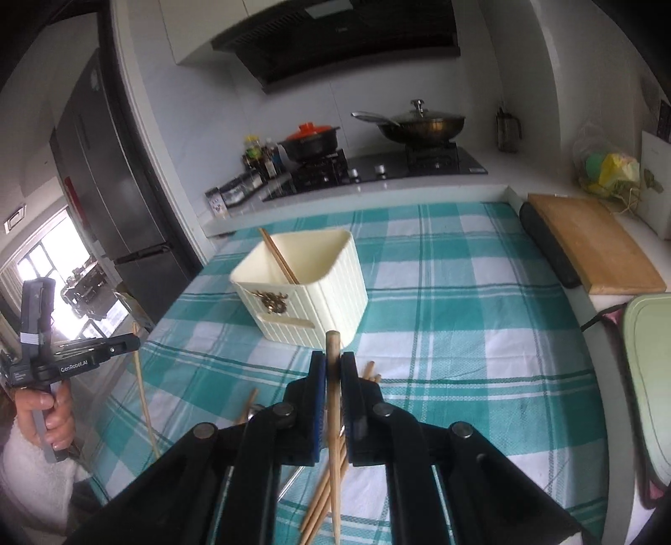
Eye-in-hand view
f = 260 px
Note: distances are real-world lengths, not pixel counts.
The direct distance between the point at (x=297, y=227) and the point at (x=394, y=245) works out to 0.311 m.
The direct distance between the point at (x=266, y=244) and the point at (x=278, y=239) works out to 0.023 m.
The direct distance between the point at (x=264, y=297) and the point at (x=497, y=227) works out to 0.505 m.
The camera depth at the point at (x=394, y=245) is 0.527 m.
The point at (x=266, y=244) appears at a camera distance of 0.416 m.
